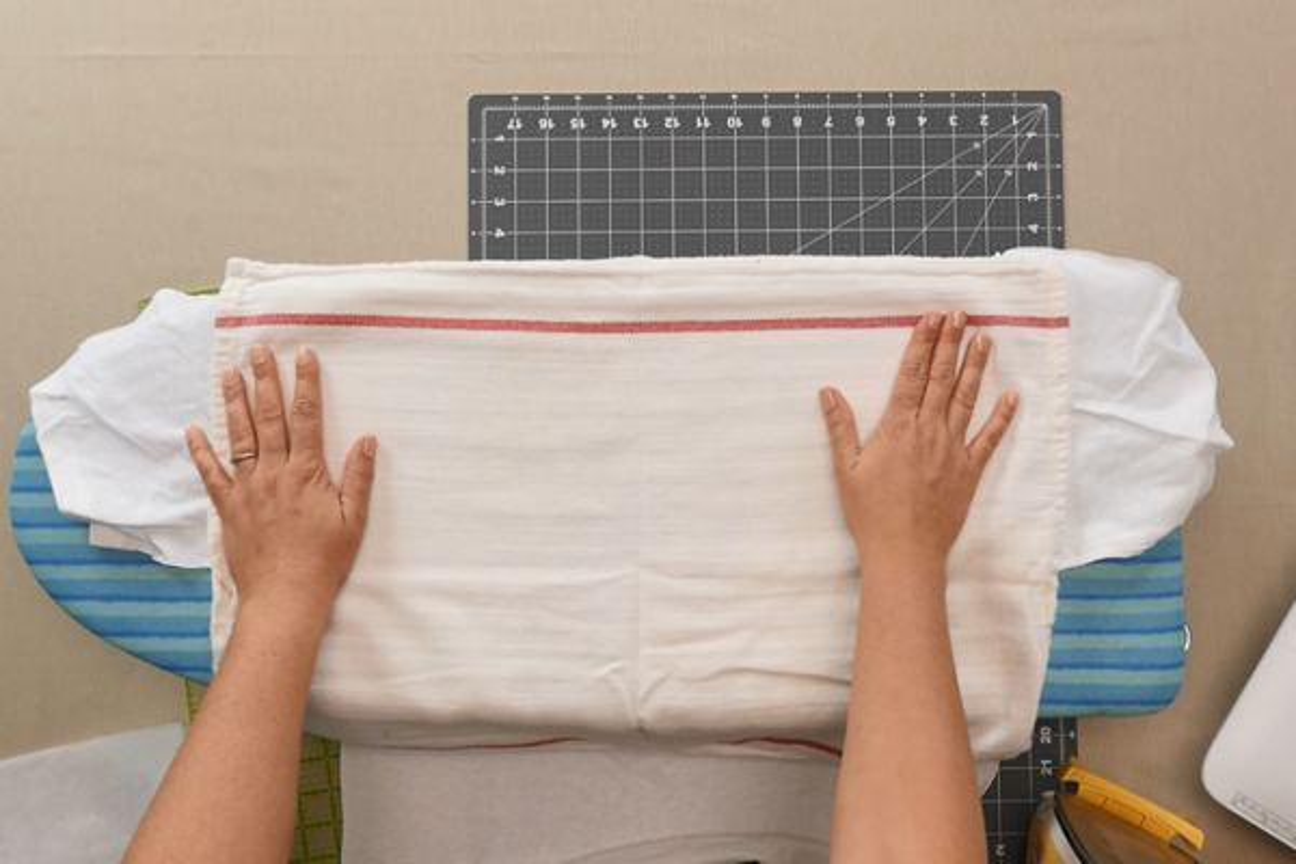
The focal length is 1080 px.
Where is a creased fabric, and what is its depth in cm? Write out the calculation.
Position in the image: (644, 493)
Endpoints: (210, 519), (1059, 493)
Span in the image = sqrt((1059 - 210)^2 + (519 - 493)^2) = 849 px
True span: about 56.2 cm
Distance from the camera = focal length * true span / span in the image = 1080 * 56.2 / 849 = 71.5 cm
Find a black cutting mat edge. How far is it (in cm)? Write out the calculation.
Position in the image: (804, 100)
Endpoints: (471, 135), (1059, 130)
Span in the image = sqrt((1059 - 471)^2 + (135 - 130)^2) = 588 px
True span: about 49.3 cm
Distance from the camera = focal length * true span / span in the image = 1080 * 49.3 / 588 = 90.6 cm
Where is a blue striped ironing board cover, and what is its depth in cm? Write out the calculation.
Position in the image: (173, 605)
Endpoints: (35, 571), (1176, 640)
Span in the image = sqrt((1176 - 35)^2 + (640 - 571)^2) = 1143 px
True span: about 79.3 cm
Distance from the camera = focal length * true span / span in the image = 1080 * 79.3 / 1143 = 74.9 cm
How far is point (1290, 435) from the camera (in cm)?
88.6
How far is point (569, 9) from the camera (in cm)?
90.7
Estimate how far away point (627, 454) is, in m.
0.719
